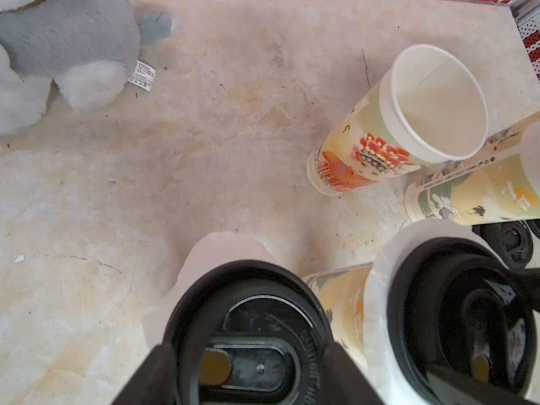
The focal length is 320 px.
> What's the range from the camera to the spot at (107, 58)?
Approx. 276 mm
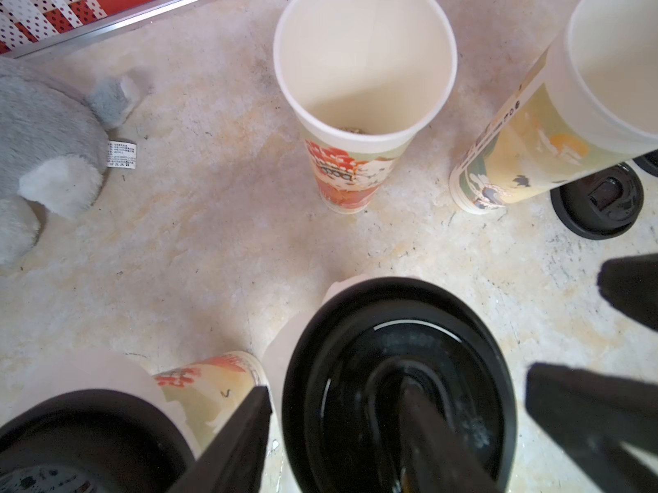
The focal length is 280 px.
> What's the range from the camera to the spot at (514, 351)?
Approx. 274 mm
